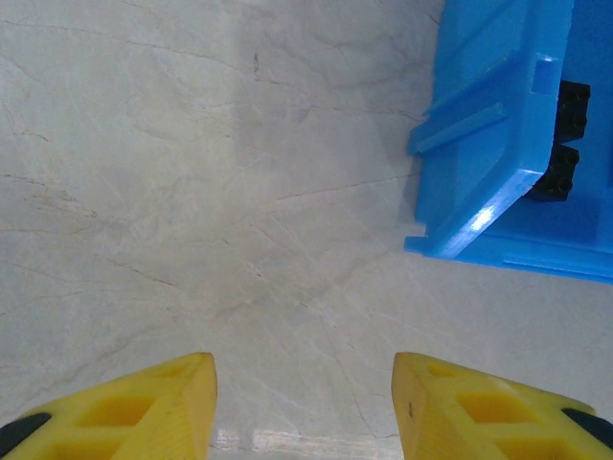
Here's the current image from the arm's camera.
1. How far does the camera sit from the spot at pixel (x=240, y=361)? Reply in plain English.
Looking through the camera, the spot at pixel (x=240, y=361) is about 8.9 in away.
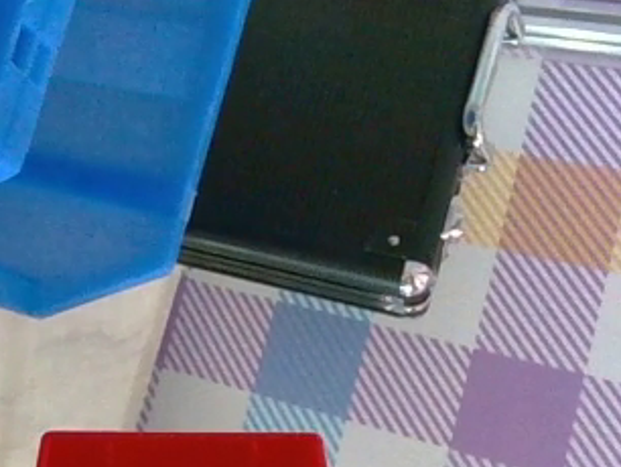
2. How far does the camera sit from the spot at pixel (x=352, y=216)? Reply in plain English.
Looking through the camera, the spot at pixel (x=352, y=216) is about 19.0 in away.
